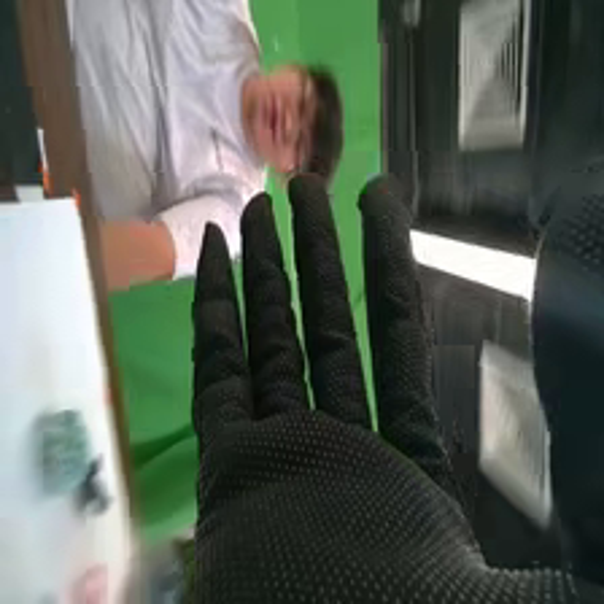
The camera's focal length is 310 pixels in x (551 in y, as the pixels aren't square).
State how much farther from the camera the spot at [190, 502] is than the white sheet at [33, 311].
1) 2 ft
2) 6 ft
3) 4 ft
4) 1 ft
3

Compute the depth of the spot at [524, 521] in camera coordinates.
1) 6 ft
2) 1 ft
3) 3 ft
1

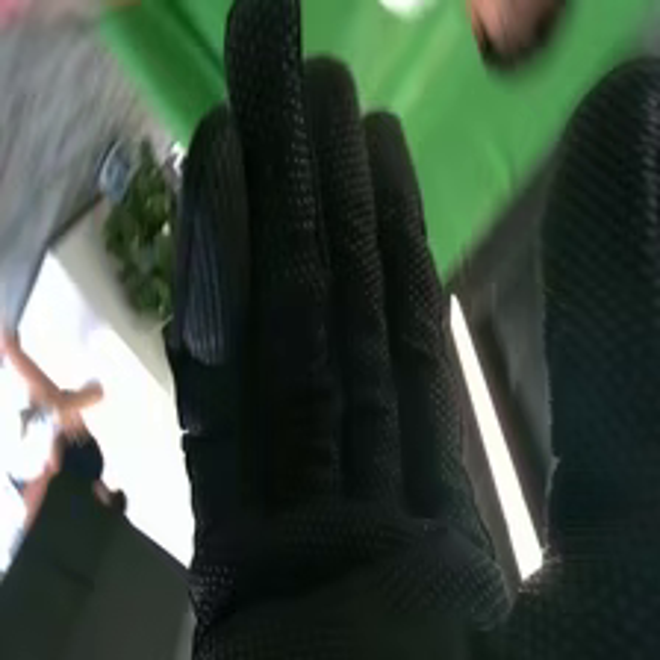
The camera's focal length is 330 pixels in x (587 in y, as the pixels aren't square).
State how much farther from the camera the spot at [78, 334] is than the spot at [543, 402].
1) 2 ft
2) 1 ft
1

Compute the depth of the spot at [157, 234] in camera coordinates.
1) 8 ft
2) 27 ft
3) 12 ft
4) 18 ft
1

